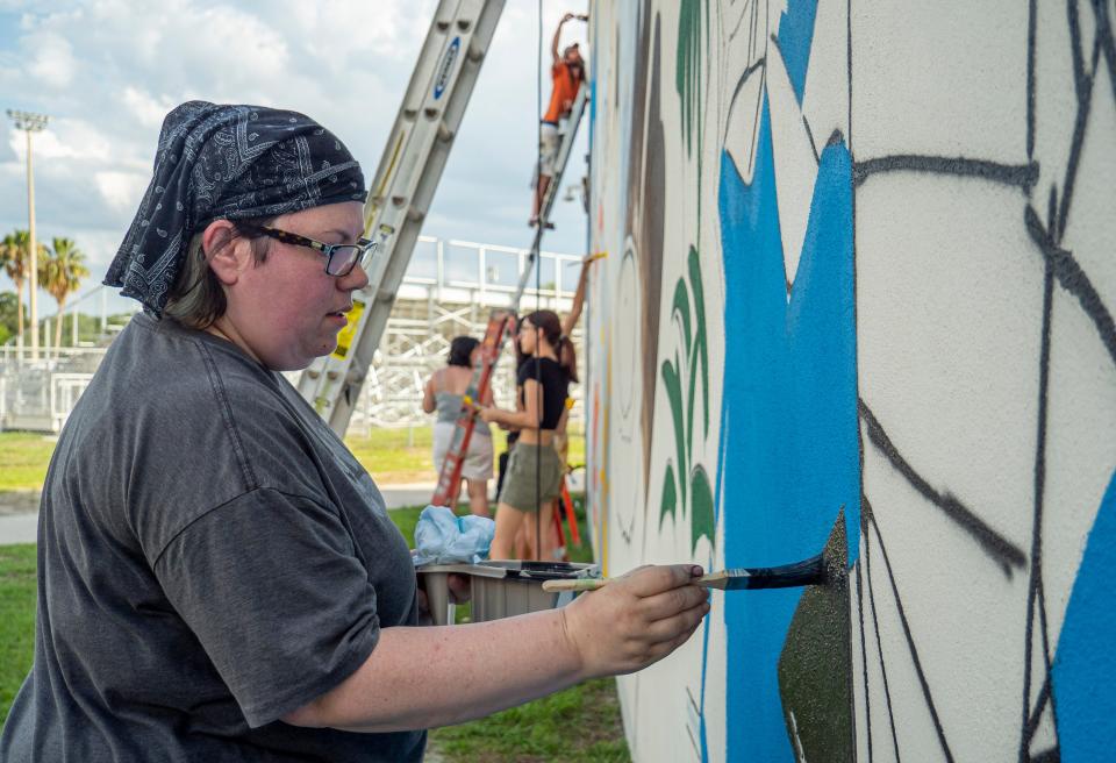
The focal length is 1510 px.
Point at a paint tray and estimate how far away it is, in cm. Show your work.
Pixel: (501, 586)
Opposite edges: (427, 593), (599, 575)
Span in the image = sqrt((599 - 427)**2 + (593 - 575)**2) = 173 px
Physical span ~ 18.8 cm
Distance = focal length * physical span / span in the image = 1510 * 18.8 / 173 = 164.1 cm
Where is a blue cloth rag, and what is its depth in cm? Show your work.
Pixel: (451, 537)
Opposite edges: (415, 537), (494, 534)
Span in the image = sqrt((494 - 415)**2 + (537 - 534)**2) = 79 px
Physical span ~ 9.1 cm
Distance = focal length * physical span / span in the image = 1510 * 9.1 / 79 = 173.9 cm
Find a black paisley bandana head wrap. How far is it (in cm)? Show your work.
Pixel: (226, 185)
Opposite edges: (105, 278), (323, 127)
Span in the image = sqrt((323 - 105)**2 + (278 - 127)**2) = 265 px
Physical span ~ 24.9 cm
Distance = focal length * physical span / span in the image = 1510 * 24.9 / 265 = 141.9 cm
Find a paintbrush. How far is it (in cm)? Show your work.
Pixel: (731, 577)
Opposite edges: (543, 586), (827, 572)
Span in the image = sqrt((827 - 543)**2 + (586 - 572)**2) = 284 px
Physical span ~ 25.2 cm
Distance = focal length * physical span / span in the image = 1510 * 25.2 / 284 = 134.0 cm
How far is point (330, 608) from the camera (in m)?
1.294
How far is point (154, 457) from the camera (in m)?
1.303
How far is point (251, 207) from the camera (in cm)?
140.2
